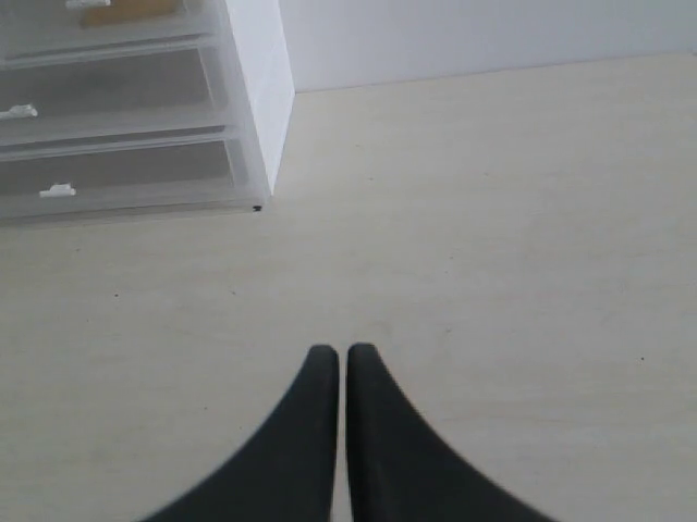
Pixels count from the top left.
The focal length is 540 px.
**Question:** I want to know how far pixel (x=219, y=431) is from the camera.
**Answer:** Approx. 29.8cm.

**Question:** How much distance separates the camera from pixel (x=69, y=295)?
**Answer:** Approx. 40.8cm.

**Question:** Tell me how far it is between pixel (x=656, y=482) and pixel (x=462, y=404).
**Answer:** Approx. 9.3cm.

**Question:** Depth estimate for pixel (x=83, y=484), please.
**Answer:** Approx. 28.3cm.

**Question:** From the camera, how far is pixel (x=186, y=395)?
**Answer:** Approx. 32.1cm.

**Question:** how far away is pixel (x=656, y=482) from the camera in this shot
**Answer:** Approx. 24.7cm.

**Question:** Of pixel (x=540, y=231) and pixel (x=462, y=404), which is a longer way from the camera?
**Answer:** Pixel (x=540, y=231).

